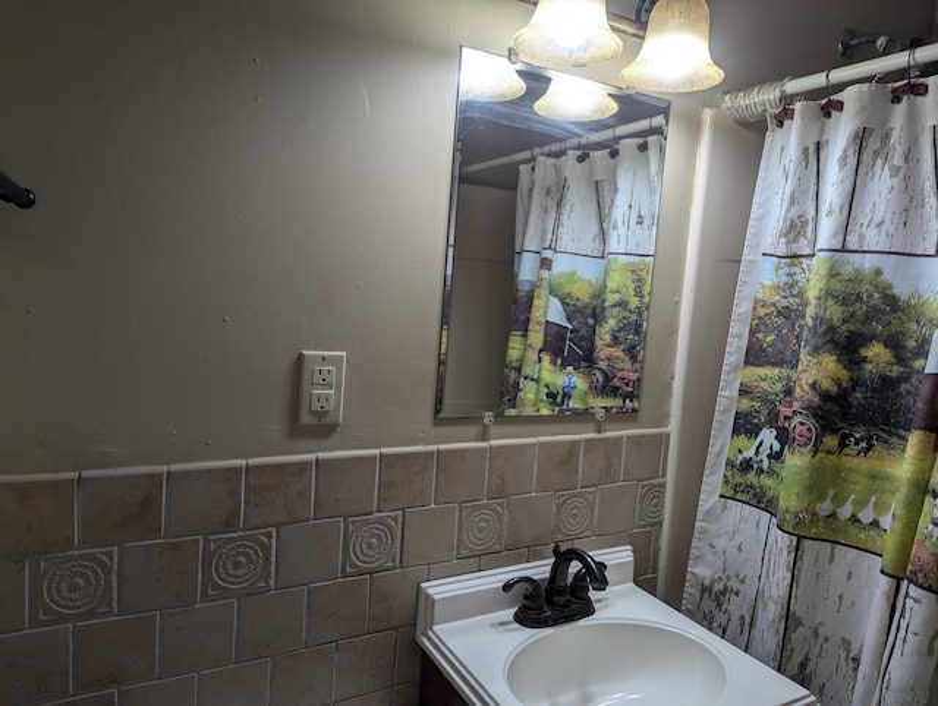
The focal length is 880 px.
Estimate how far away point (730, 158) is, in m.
1.464
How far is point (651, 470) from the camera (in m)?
1.468
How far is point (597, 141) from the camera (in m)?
1.370
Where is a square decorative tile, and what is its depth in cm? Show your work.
Position in the image: (74, 586)
Opposite edges: (30, 601), (116, 571)
Apparent size = √((116 − 30)² + (601 − 571)²) = 91 px
Physical size ≈ 11.0 cm
Distance from the camera = focal length × physical size ÷ apparent size = 880 × 11.0 ÷ 91 = 106.4 cm
